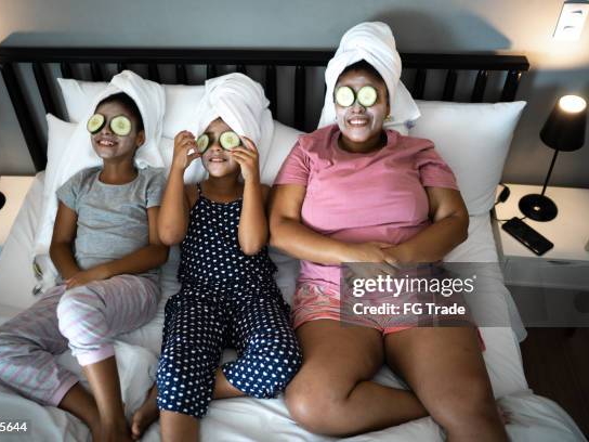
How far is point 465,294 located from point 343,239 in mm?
428

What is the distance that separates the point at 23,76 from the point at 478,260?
188 centimetres

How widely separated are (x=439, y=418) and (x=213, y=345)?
613 millimetres

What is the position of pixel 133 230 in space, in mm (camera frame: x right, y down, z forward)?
(-525, 30, 1635)

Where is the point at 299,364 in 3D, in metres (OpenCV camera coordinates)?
(0.01, 0.38, 1.34)

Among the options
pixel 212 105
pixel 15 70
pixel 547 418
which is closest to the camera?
pixel 547 418

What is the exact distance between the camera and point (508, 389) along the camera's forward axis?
4.70 ft

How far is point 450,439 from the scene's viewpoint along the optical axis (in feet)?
4.08

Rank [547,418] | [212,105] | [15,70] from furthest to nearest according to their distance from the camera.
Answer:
1. [15,70]
2. [212,105]
3. [547,418]

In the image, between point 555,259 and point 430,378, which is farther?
point 555,259

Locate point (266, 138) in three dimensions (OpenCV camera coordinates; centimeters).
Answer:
(-10, -29, 180)

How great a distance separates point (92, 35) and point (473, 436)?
71.6 inches

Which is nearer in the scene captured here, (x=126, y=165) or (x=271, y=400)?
(x=271, y=400)

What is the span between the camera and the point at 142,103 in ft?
5.57

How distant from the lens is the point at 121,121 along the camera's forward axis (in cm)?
161

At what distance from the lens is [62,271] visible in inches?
62.8

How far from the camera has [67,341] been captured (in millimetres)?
1483

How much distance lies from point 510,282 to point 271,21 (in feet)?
4.35

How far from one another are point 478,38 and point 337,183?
31.4 inches

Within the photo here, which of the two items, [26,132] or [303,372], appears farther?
[26,132]

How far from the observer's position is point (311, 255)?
1.51 metres

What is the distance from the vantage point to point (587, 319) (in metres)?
2.20

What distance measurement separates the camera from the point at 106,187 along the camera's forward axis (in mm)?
1679
